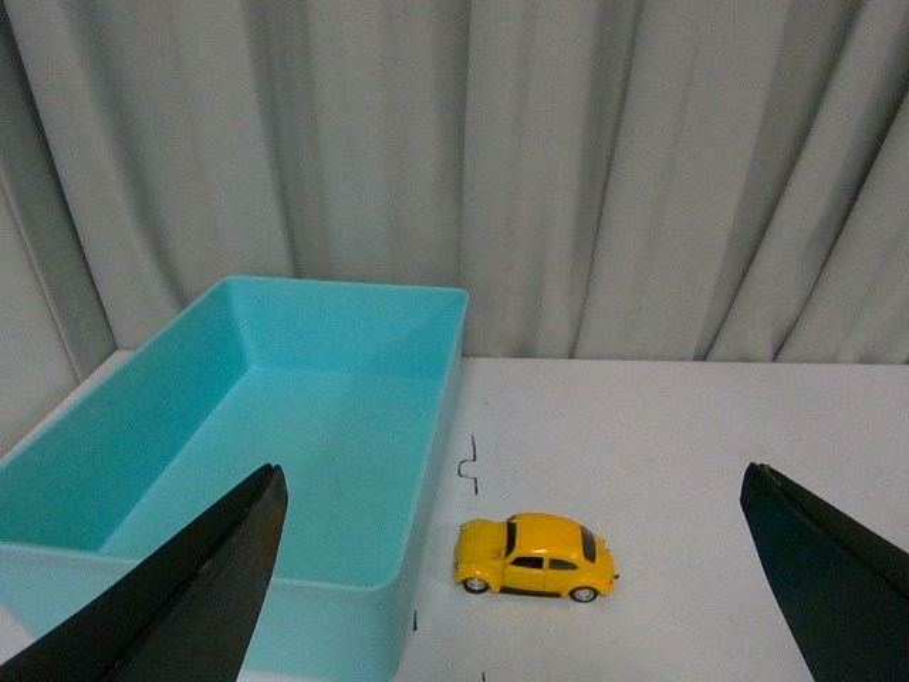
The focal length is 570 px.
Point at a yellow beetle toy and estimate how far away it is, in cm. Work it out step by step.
Location: (539, 556)
Edge pixels: (455, 548), (613, 562)
Size in pixels = √((613 - 455)² + (562 - 548)²) = 159 px
Real size ≈ 10.4 cm
Depth = focal length · real size / size in pixels = 570 · 10.4 / 159 = 37.3 cm
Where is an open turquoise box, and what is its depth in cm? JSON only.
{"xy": [257, 428], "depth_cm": 51.4}
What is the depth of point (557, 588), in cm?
36.3
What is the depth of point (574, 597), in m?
0.37
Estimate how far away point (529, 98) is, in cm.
46.2
